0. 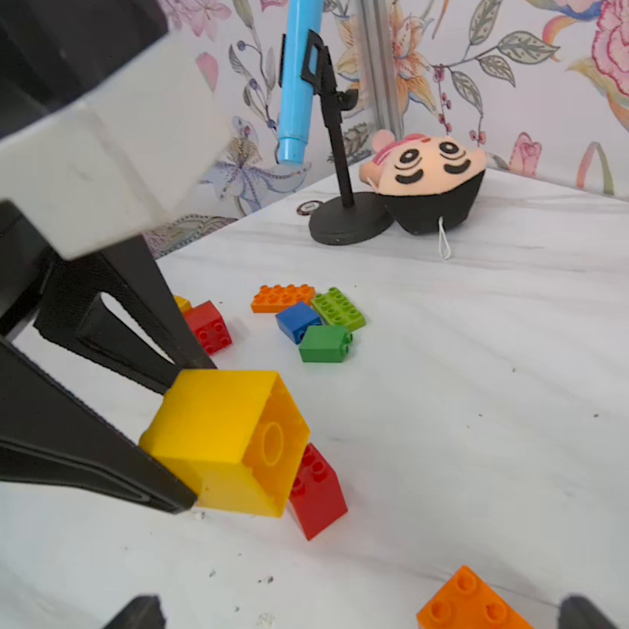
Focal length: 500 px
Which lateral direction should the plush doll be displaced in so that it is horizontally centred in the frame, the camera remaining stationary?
left

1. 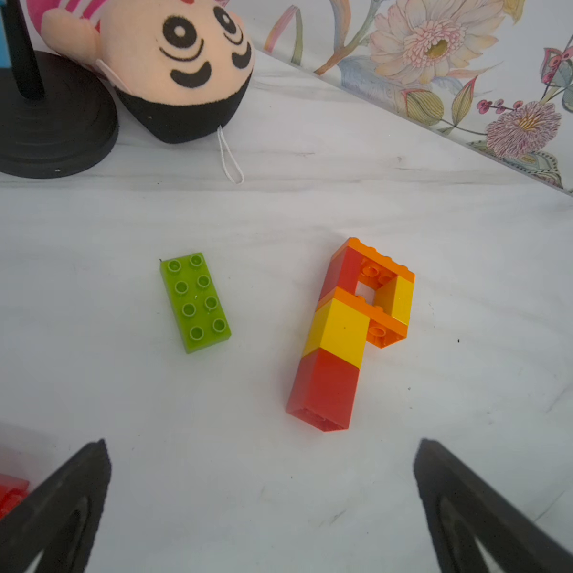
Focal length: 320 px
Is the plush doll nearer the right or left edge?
left

